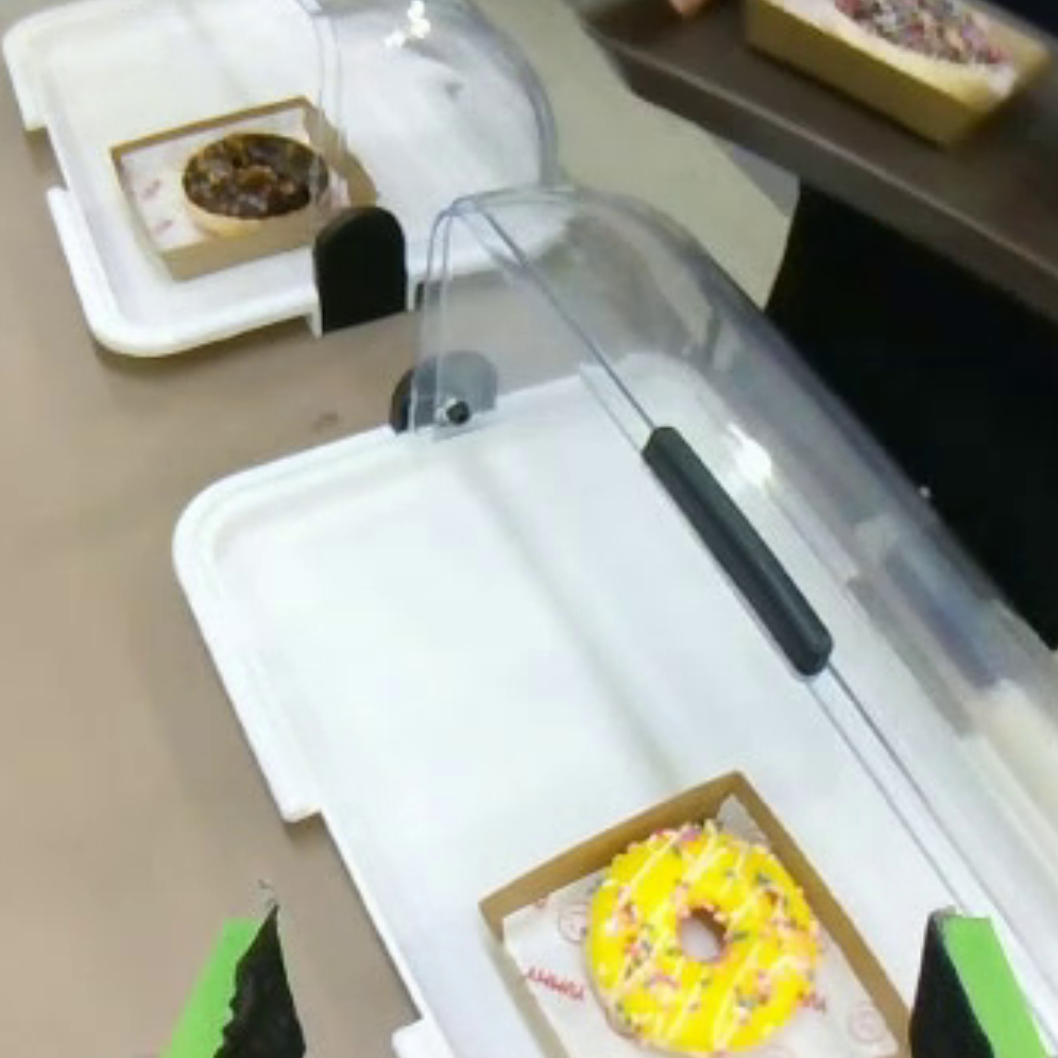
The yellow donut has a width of 92mm.
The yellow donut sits 427mm from the camera.
